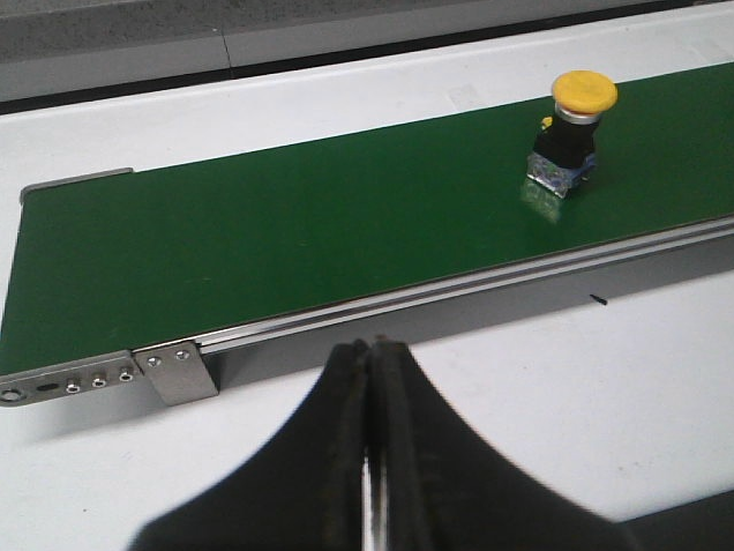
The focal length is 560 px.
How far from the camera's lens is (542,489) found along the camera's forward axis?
6.9 cm

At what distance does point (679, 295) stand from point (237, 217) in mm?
322

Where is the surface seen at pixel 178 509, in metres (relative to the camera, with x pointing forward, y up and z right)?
(0.064, -0.026, -0.021)

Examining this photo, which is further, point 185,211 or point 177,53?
point 177,53

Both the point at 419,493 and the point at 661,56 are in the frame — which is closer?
the point at 419,493

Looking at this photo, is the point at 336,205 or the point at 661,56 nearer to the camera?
the point at 336,205

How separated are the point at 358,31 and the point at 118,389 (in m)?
0.418

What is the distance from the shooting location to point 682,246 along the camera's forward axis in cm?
38.4

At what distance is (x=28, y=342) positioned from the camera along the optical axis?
32.6 cm

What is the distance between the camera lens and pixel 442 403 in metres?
0.092

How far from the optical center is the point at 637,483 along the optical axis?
0.341 metres

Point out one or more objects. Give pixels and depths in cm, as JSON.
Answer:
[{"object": "white desk", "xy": [552, 392], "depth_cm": 37.5}]

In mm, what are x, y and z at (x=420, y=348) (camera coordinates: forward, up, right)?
(398, -51, 38)

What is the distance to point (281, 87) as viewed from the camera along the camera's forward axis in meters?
0.582

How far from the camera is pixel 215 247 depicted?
1.201 feet

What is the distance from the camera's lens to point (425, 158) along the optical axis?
41.0cm

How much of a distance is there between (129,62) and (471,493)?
23.38 inches

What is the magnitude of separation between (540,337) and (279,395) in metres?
0.184
